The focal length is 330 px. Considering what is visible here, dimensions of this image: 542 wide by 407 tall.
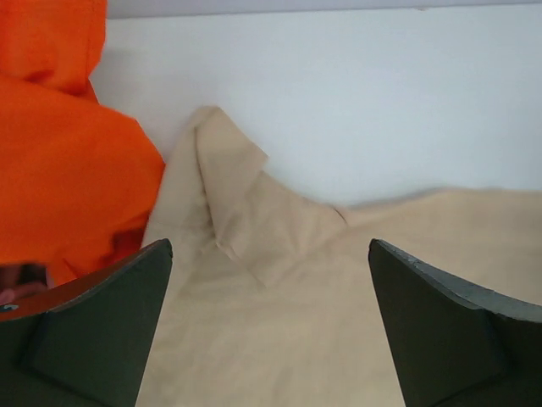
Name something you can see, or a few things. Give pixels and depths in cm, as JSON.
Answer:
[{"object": "orange t-shirt", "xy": [59, 153], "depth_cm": 21.6}]

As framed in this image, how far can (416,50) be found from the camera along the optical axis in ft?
1.175

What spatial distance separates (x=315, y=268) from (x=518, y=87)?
30.4 centimetres

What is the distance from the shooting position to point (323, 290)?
1.051ft

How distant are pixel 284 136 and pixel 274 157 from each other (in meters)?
0.025

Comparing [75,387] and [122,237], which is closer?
[75,387]

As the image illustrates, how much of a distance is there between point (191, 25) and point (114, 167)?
20.4 cm

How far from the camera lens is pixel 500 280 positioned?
1.086 feet

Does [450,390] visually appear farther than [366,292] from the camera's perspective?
No

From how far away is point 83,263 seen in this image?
9.27 inches

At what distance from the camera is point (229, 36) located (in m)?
0.346

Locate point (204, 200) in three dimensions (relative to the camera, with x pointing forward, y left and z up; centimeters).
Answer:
(32.9, 6.2, 0.9)

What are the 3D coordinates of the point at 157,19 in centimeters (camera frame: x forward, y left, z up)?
(34.4, 11.5, 19.9)

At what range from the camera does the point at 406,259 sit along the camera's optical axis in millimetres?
113

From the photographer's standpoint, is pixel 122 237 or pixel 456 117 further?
pixel 456 117

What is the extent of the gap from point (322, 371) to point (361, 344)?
0.149 ft

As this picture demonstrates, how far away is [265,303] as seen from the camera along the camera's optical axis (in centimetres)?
31.7

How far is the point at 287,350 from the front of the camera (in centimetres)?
31.4
